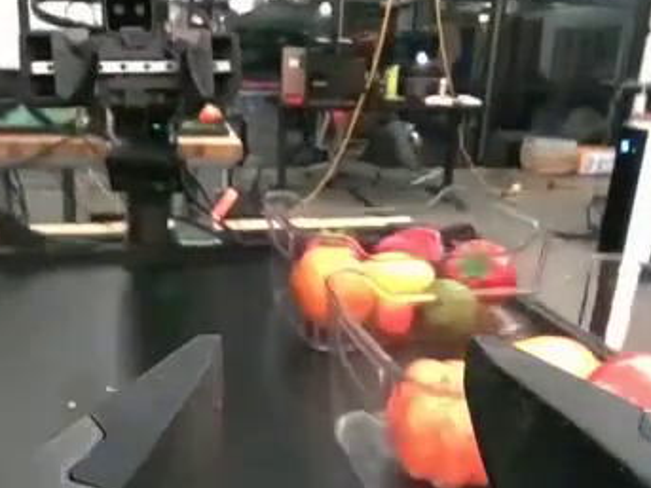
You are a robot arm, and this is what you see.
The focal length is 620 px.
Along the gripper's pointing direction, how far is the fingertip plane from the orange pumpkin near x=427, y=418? 0.202 m
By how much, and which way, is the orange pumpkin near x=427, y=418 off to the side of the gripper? Right 0.061 m
